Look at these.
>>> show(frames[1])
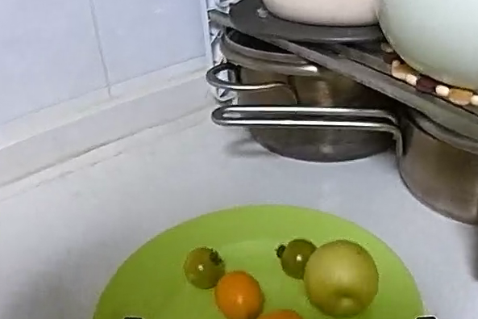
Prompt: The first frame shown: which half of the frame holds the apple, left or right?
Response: right

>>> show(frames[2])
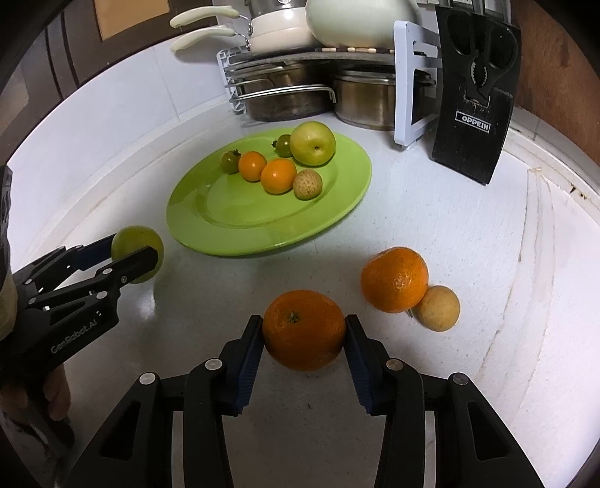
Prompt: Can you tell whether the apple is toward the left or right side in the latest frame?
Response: left

